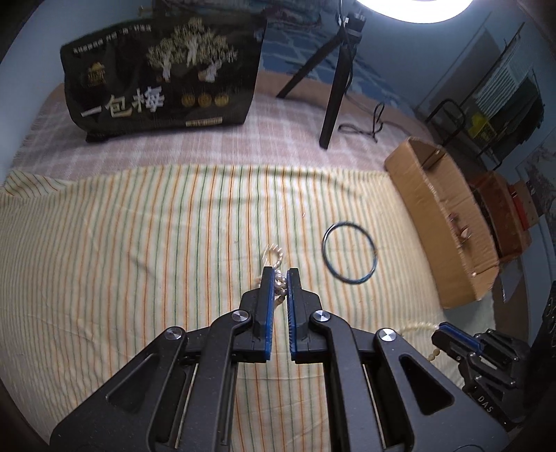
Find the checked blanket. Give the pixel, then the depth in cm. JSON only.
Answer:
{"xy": [208, 146], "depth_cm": 23.3}

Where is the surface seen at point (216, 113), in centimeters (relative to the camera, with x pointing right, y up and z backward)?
(-7.6, 12.9, -23.1)

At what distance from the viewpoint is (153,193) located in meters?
0.185

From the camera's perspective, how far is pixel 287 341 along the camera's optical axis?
16.3 centimetres

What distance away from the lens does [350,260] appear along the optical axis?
8.52 inches

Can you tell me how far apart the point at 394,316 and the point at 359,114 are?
0.374 meters

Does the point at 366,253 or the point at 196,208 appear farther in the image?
the point at 366,253

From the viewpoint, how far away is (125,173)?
0.181 meters

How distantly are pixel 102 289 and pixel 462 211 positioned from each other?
54.5 centimetres

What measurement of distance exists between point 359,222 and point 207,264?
6.87 inches

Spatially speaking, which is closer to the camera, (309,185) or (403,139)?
(309,185)

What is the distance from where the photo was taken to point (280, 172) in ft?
0.772

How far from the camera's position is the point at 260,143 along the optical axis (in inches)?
10.10

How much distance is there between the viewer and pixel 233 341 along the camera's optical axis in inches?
2.66

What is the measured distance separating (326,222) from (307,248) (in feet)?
0.131

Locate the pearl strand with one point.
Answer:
[278, 274]

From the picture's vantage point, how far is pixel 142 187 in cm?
18.4

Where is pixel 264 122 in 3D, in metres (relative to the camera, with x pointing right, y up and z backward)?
(-0.020, 0.138, -0.281)

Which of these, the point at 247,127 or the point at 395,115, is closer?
the point at 247,127
